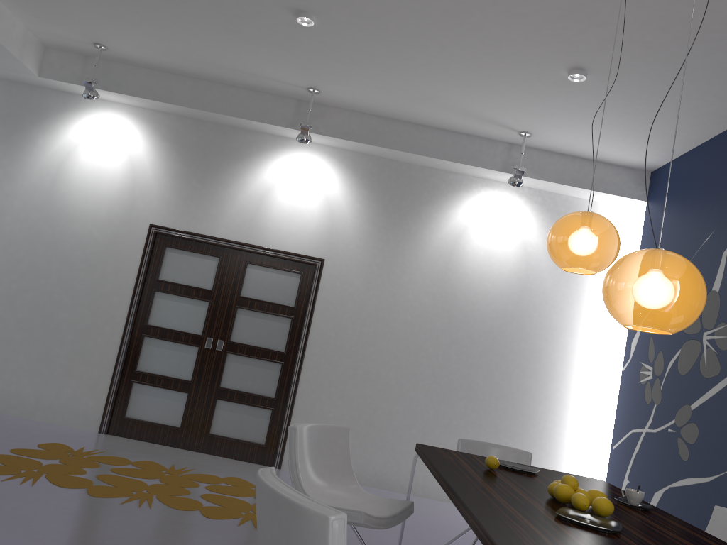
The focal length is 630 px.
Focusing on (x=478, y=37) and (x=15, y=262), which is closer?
(x=478, y=37)

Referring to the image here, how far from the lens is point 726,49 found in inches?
153

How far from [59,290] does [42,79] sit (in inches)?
80.7

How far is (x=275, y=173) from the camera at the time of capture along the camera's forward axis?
6326mm

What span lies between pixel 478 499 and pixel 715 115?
3.85 m

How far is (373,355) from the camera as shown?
6.15 metres

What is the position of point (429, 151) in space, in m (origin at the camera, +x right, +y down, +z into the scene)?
(0.64, -1.17, 6.10)

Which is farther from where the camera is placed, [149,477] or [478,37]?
[149,477]

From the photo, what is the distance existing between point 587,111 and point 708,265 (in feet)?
5.02

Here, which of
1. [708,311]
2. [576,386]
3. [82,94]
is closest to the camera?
[708,311]

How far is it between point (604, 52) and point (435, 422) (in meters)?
3.59

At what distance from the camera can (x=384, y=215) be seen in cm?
631

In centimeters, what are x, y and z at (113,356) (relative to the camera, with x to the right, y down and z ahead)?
(-241, 81, 606)

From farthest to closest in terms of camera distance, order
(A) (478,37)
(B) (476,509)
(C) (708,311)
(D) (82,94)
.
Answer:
(D) (82,94) > (C) (708,311) > (A) (478,37) > (B) (476,509)

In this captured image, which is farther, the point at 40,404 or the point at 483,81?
the point at 40,404

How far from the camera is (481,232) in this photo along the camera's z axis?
6330 mm

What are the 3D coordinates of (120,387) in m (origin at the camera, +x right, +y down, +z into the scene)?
(-2.33, 1.11, 6.04)

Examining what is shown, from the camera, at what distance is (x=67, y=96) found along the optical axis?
6.34 metres

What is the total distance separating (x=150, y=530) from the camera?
3625 mm

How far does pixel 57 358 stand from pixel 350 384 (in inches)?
111

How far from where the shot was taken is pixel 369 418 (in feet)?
19.9

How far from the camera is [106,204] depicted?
623 cm

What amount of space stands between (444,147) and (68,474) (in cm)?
423
